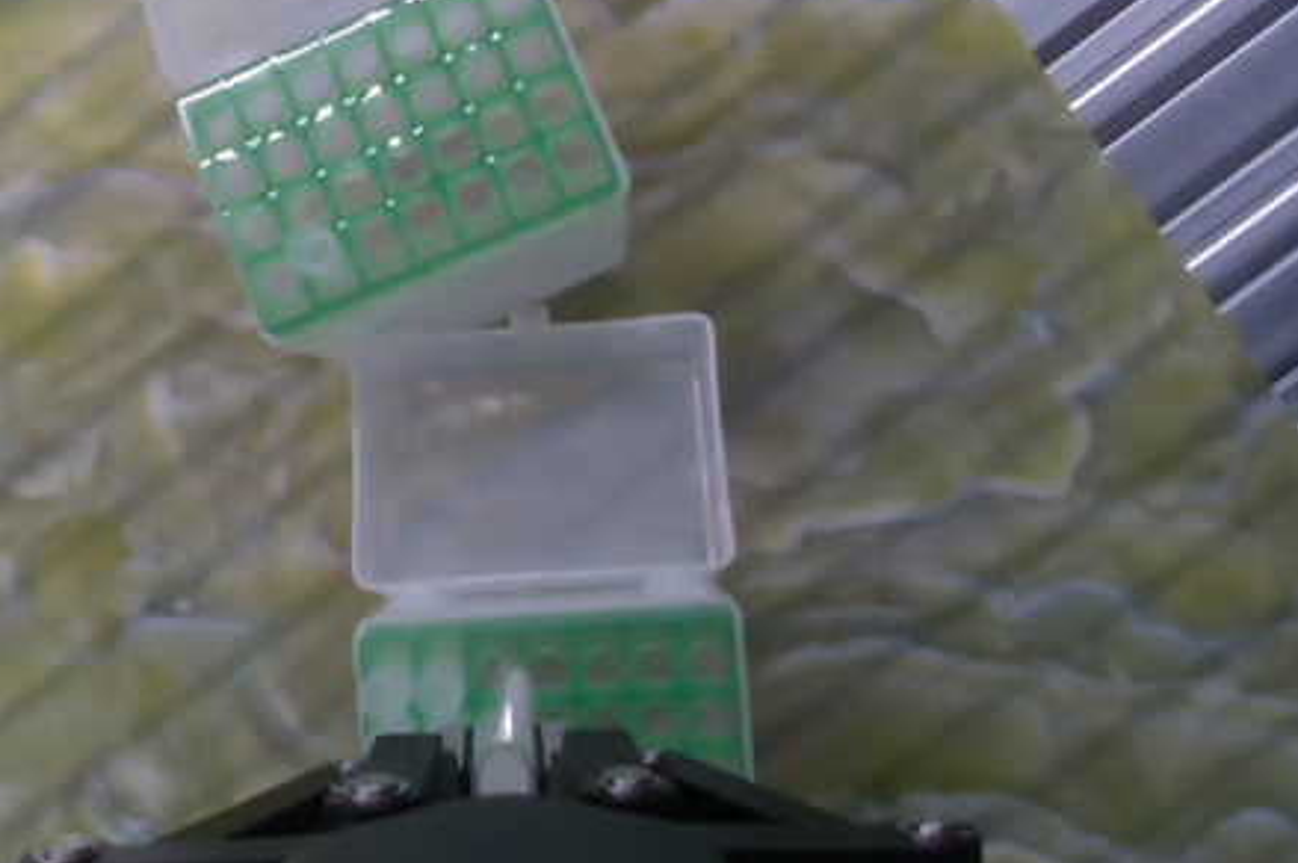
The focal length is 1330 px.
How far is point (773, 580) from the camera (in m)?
0.554
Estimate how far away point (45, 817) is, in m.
0.575
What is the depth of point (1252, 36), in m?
0.537
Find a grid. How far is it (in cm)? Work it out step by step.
Position in the image: (403, 143)
Edge pixels: (221, 217), (574, 71)
Size in pixels = sqrt((574 - 221)^2 + (217 - 71)^2) = 382 px
Real size ≈ 12.0 cm
Distance = focal length * real size / size in pixels = 1330 * 12.0 / 382 = 41.8 cm
